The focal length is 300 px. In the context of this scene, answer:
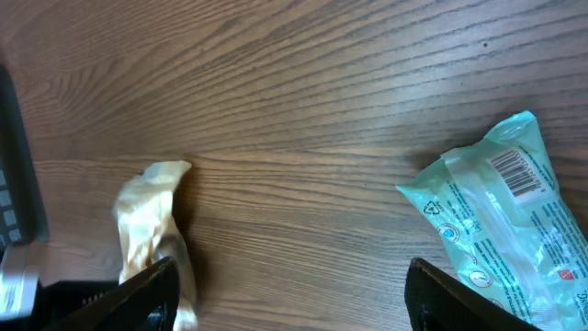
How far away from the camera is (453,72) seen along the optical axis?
190mm

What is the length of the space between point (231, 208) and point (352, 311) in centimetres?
15.4

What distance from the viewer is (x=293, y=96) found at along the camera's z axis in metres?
0.250

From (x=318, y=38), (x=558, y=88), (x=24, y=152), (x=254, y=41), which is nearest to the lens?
(x=558, y=88)

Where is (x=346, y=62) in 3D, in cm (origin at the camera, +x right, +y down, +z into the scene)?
(4.1, -7.6, 22.2)

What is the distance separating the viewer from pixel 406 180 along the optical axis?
0.220 m

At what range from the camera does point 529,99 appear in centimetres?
17.4

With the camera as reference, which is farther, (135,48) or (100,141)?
(100,141)

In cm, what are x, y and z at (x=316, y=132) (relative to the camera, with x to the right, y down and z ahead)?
(2.1, -2.6, 24.7)

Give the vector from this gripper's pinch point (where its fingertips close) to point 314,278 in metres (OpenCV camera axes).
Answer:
(0.022, 0.073, 0.187)

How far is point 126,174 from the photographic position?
0.400m

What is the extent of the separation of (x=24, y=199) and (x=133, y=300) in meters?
0.650

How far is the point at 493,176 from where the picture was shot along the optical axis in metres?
0.166

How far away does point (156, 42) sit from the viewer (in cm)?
31.7

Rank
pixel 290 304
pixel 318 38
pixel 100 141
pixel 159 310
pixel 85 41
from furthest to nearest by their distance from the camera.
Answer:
pixel 100 141 → pixel 85 41 → pixel 290 304 → pixel 318 38 → pixel 159 310

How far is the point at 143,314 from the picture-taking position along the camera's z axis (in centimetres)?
7.5

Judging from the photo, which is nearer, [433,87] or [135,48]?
[433,87]

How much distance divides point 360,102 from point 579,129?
127 millimetres

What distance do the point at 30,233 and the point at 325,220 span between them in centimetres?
59.7

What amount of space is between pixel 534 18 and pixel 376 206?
15.1 cm

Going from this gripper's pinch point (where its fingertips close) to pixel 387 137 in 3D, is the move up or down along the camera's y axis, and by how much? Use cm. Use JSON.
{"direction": "up", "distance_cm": 5.5}

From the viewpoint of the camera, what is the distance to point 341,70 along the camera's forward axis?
0.226 meters

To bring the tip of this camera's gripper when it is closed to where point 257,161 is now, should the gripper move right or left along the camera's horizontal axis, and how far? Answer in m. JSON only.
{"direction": "left", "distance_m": 0.032}

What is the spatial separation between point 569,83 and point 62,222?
703 mm

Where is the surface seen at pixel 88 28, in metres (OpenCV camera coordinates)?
(-0.256, -0.171, 0.372)

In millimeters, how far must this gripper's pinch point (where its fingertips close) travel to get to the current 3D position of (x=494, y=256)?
141

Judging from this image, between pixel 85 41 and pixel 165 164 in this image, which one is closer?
pixel 165 164
